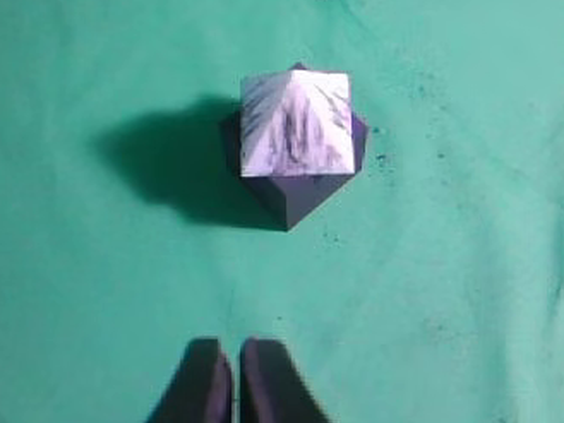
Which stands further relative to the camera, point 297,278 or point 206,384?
point 297,278

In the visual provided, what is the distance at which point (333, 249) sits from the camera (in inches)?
19.87

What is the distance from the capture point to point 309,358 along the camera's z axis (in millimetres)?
483

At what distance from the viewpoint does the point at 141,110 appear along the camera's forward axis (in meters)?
0.545

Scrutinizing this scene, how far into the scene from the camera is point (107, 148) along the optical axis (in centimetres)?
53.6

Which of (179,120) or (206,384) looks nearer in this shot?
(206,384)

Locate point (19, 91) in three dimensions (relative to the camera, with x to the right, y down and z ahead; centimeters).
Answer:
(-17.7, -8.1, 55.6)

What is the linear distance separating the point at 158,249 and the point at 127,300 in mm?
36

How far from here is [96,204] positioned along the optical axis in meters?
0.523

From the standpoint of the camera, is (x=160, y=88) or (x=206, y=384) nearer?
(x=206, y=384)

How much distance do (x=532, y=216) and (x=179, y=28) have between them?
0.259 m

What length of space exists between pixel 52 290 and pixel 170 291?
0.072 meters

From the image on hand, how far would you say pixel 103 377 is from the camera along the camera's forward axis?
0.484 m

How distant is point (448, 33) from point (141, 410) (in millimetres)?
306

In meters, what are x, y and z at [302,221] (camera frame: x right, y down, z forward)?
(0.012, 0.006, 0.511)

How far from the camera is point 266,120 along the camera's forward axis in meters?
0.445

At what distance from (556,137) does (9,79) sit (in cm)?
35.7

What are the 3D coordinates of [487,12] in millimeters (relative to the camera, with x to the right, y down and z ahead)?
(136, -132, 558)

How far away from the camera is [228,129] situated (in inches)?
20.64

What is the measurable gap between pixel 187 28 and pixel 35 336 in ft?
0.743

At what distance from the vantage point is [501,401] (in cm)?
47.1
